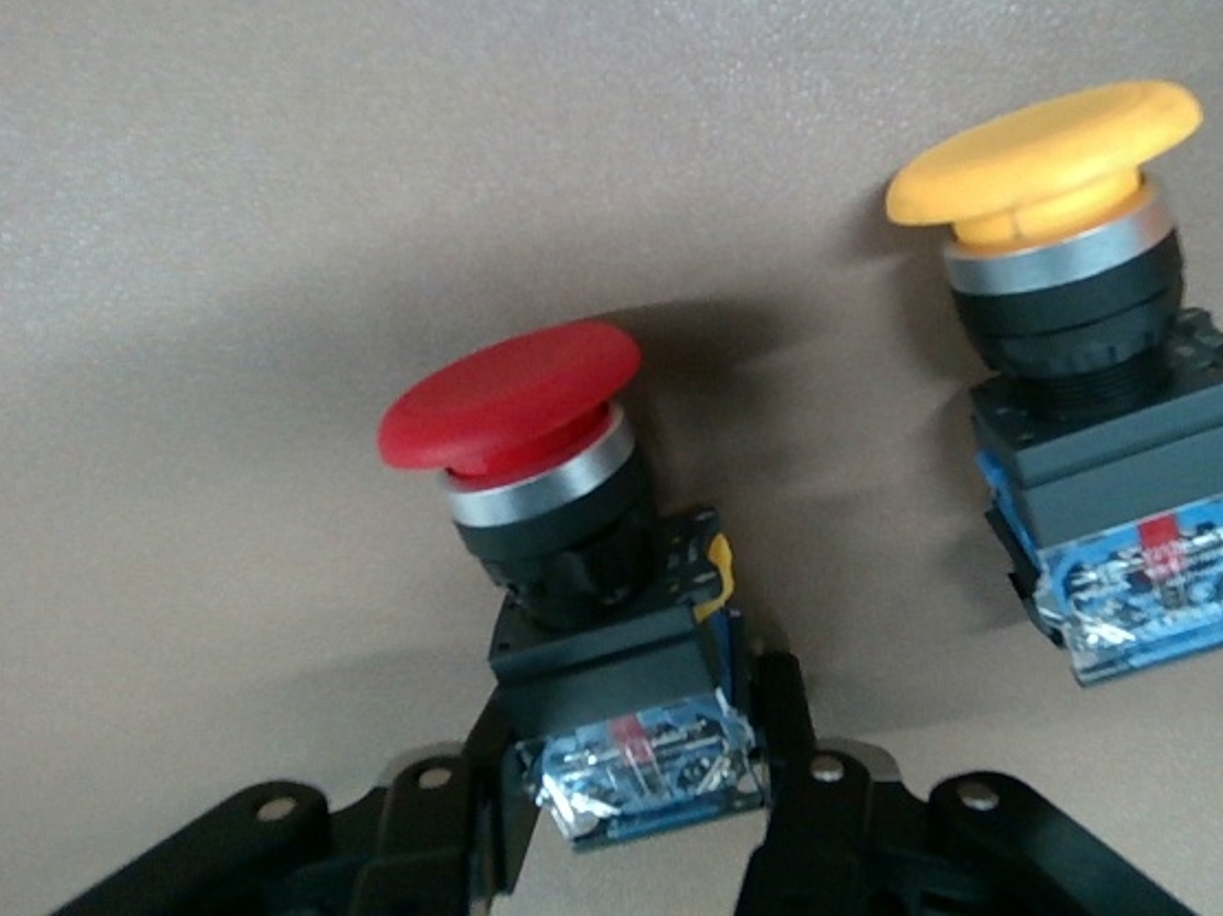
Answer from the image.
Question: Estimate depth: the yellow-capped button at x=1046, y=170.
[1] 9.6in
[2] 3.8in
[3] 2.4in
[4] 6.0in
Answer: [2] 3.8in

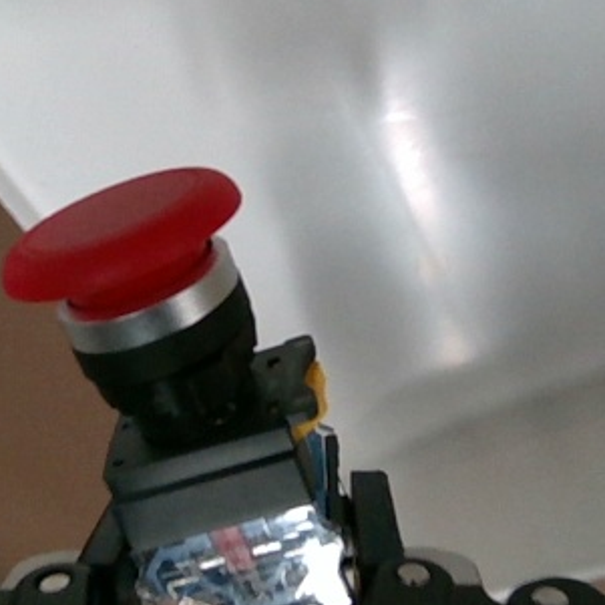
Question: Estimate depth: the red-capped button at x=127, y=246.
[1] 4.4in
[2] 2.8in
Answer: [1] 4.4in

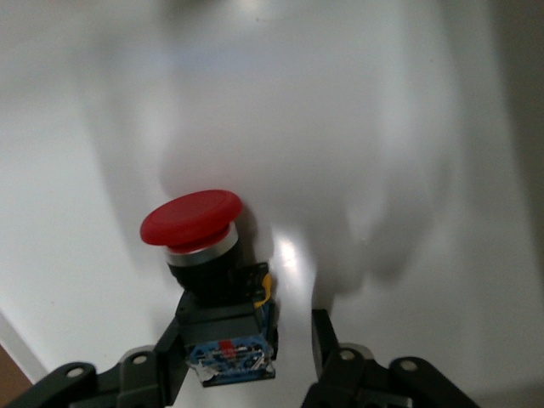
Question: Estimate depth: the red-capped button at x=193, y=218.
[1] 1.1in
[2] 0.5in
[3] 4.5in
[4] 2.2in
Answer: [3] 4.5in

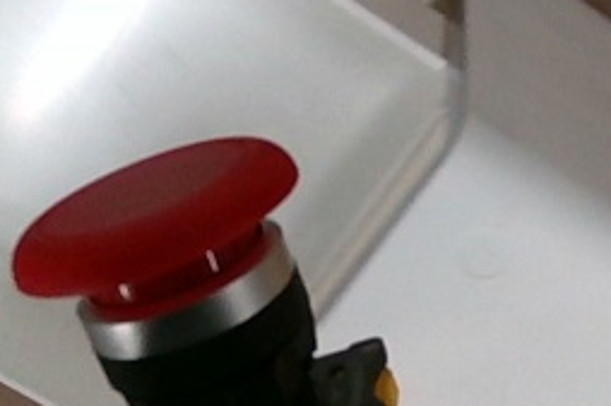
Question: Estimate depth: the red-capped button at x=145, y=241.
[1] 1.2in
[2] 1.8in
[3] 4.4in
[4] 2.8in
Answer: [3] 4.4in

